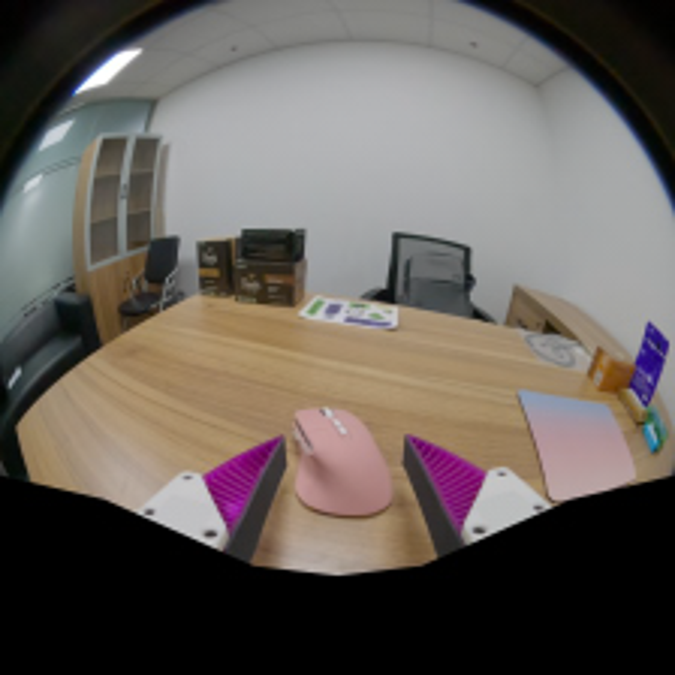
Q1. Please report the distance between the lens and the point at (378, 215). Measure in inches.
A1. Somewhere near 61.3 in.

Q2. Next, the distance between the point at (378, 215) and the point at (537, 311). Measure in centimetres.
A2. The distance is about 112.2 cm.

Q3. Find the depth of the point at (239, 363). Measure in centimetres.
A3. Estimated at 36.3 cm.

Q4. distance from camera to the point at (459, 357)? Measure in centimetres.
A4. Roughly 42.3 cm from the viewpoint.

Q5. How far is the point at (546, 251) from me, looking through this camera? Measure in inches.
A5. 51.9 in.

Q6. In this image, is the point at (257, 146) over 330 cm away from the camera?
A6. nope

